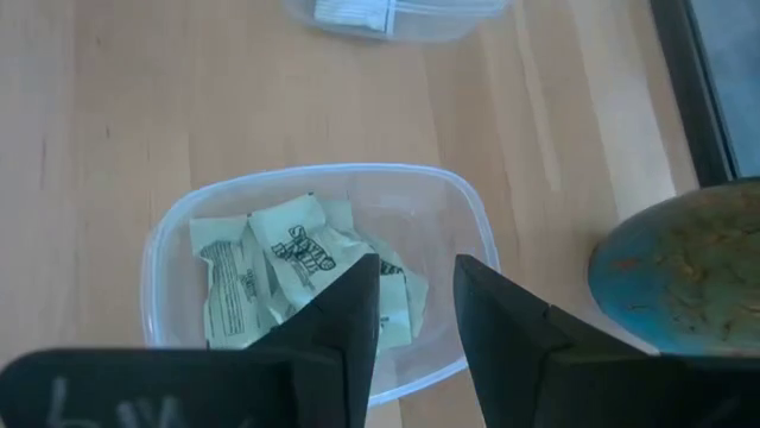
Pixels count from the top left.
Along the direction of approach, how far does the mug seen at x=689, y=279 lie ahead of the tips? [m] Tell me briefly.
0.065 meters ahead.
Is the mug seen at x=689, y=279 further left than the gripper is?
No.
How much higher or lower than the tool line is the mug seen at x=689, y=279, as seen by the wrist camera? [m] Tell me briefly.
About 0.038 meters down.
